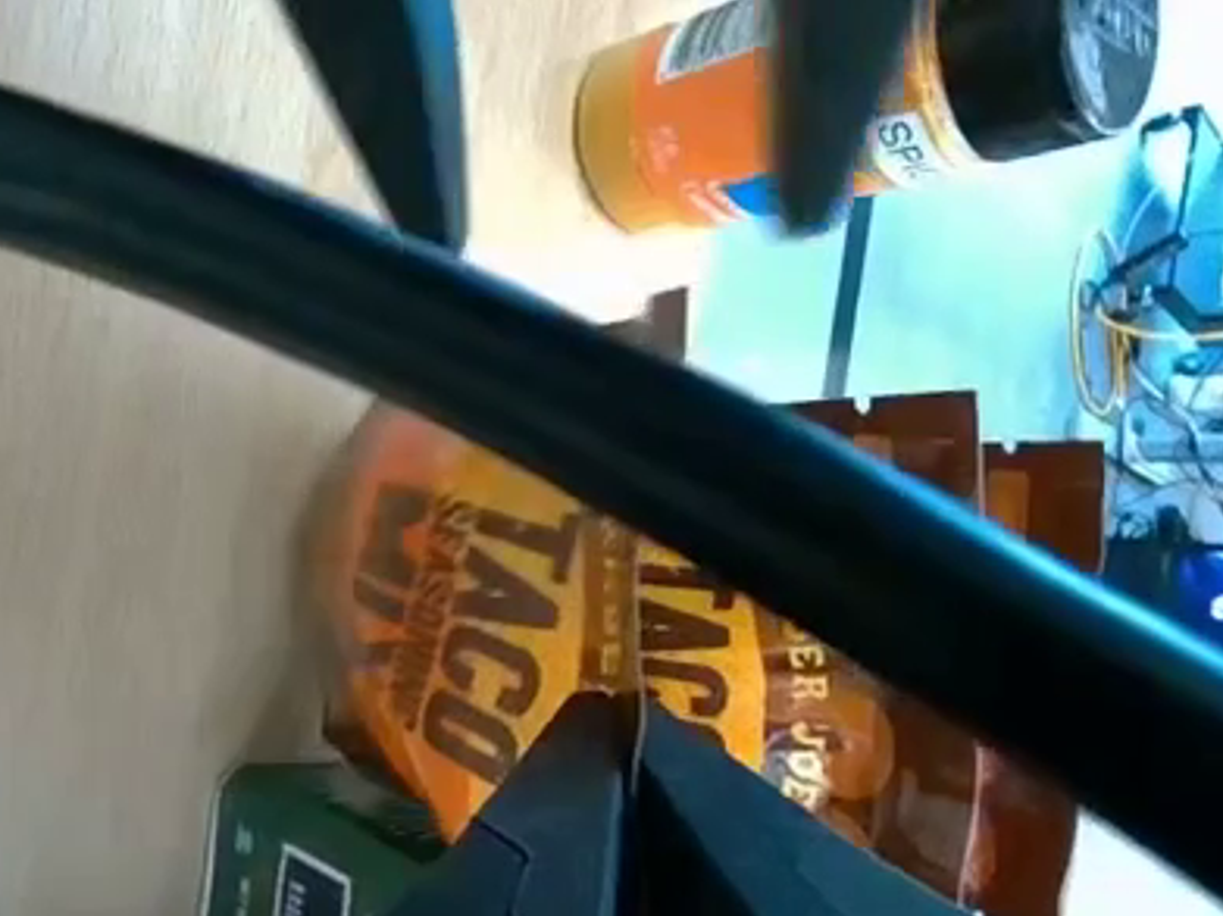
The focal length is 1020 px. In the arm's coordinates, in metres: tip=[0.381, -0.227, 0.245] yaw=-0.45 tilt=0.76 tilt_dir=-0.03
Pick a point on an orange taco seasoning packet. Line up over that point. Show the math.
Orange taco seasoning packet: at (505, 636)
Where the gripper would land: (488, 702)
Gap right in the image ≈ -0.001 m
Gap up in the image ≈ 0.009 m
Image right, in the arm's axes = (cos(yaw), sin(yaw)) = (cos(-0.45), sin(-0.45)) = (0.900, -0.435)
Image up, in the arm's axes = (-sin(yaw), cos(yaw)) = (0.435, 0.900)
Move = gap right · image right + gap up · image up = -0.001 · (0.900, -0.435) + 0.009 · (0.435, 0.900) = (0.003, 0.009) m
Goal = tip + move = (0.381, -0.227) + (0.003, 0.009) = (0.384, -0.218) m
Length of the move = √(0.003² + 0.009²) = 0.009 m
Lined up before the move (within 0.02 m)? 0.009 < 0.02, so yes
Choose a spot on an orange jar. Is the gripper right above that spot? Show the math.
Orange jar: at (720, 123)
Where the gripper would land: (488, 702)
Gap right in the image ≈ 0.097 m
Gap up in the image ≈ 0.103 m
Image right, in the arm's axes = (cos(yaw), sin(yaw)) = (cos(-0.45), sin(-0.45)) = (0.900, -0.435)
Image up, in the arm's axes = (-sin(yaw), cos(yaw)) = (0.435, 0.900)
Move = gap right · image right + gap up · image up = 0.097 · (0.900, -0.435) + 0.103 · (0.435, 0.900) = (0.132, 0.051) m
Goal = tip + move = (0.381, -0.227) + (0.132, 0.051) = (0.513, -0.176) m
Length of the move = √(0.132² + 0.051²) = 0.142 m
Lined up (within 0.02 m)? 0.142 ≥ 0.02, so no
